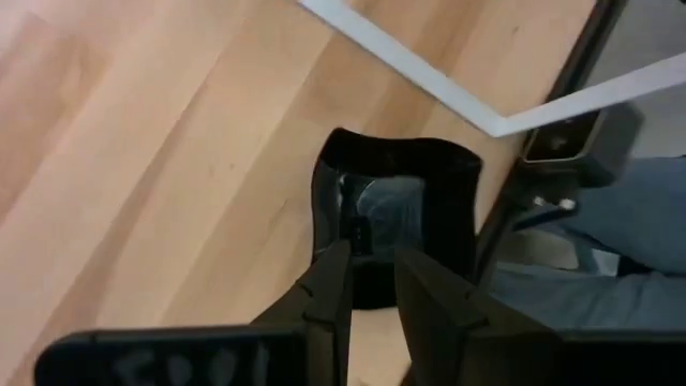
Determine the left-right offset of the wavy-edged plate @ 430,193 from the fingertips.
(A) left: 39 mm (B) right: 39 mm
B
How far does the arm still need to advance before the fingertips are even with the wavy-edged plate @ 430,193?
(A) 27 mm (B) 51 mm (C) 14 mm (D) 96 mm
D
